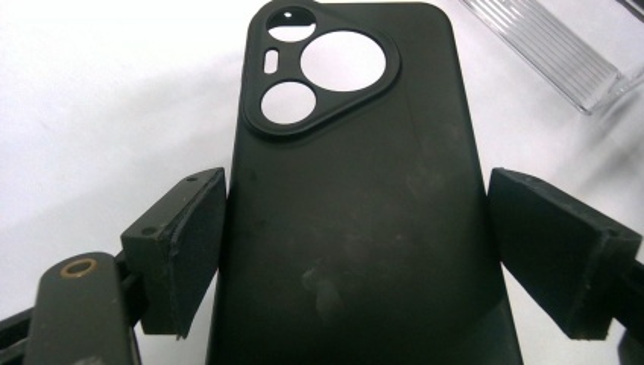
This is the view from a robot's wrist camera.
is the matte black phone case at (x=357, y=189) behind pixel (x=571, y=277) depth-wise yes
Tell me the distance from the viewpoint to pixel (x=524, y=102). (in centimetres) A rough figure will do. 27cm
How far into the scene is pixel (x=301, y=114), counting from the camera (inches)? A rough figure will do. 8in
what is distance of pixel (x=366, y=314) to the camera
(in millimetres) 75mm
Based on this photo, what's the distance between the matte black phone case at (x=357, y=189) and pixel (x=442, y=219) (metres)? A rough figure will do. 0.02m
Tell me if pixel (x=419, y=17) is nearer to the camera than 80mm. no
